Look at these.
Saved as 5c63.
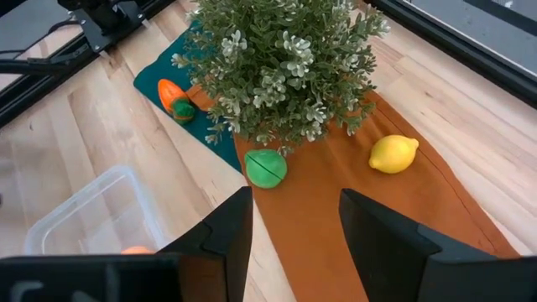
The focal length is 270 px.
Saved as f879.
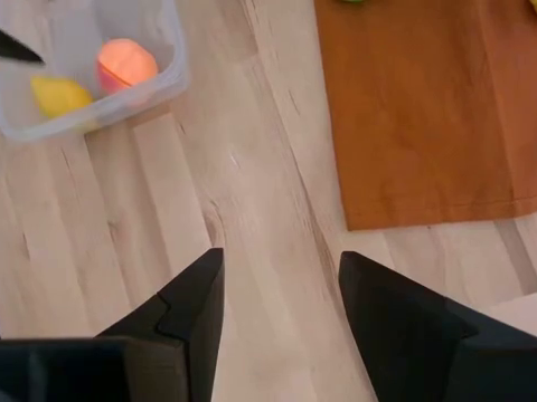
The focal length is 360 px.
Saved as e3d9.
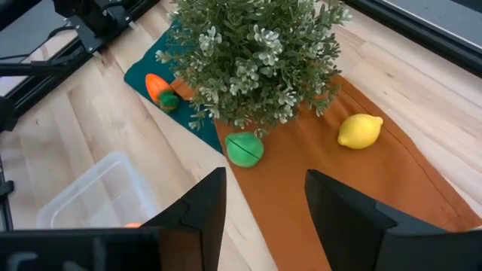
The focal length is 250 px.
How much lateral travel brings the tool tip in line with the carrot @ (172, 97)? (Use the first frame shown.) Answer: My estimate is 15.8cm left.
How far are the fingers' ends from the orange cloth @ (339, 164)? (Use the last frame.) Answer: I'd put it at 24.5cm.
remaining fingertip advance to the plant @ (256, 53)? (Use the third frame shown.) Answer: The plant @ (256, 53): 12.2cm.
